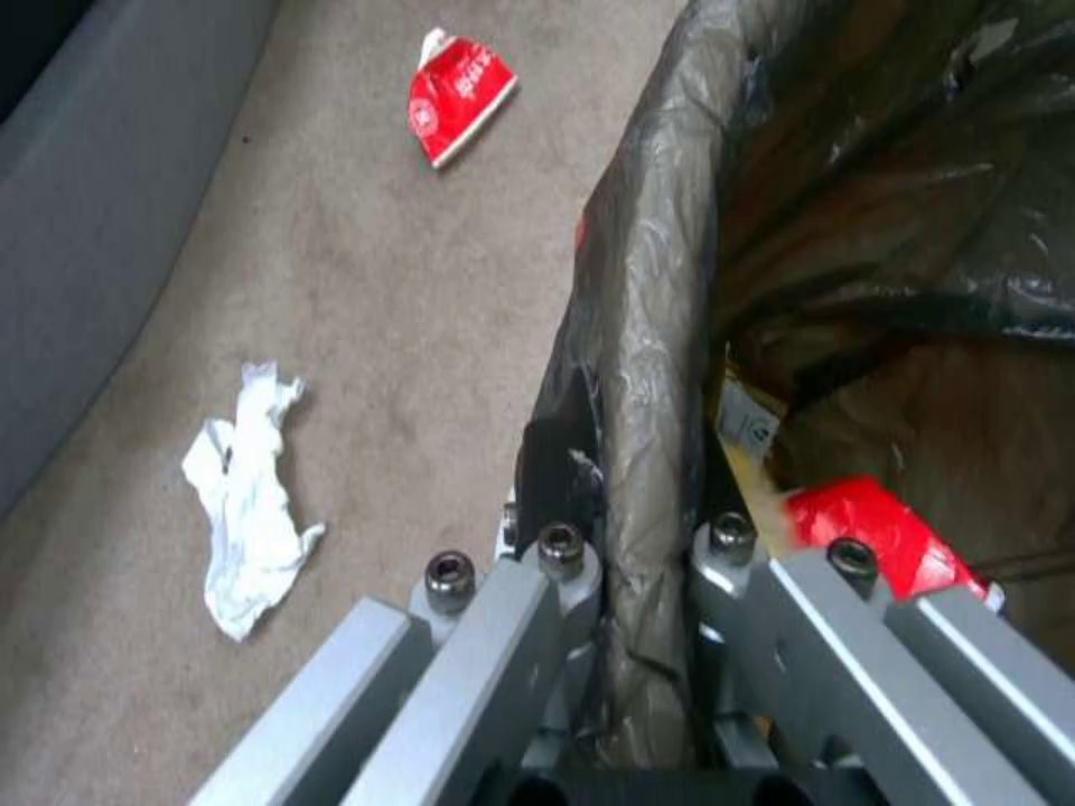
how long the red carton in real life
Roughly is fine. 15 cm
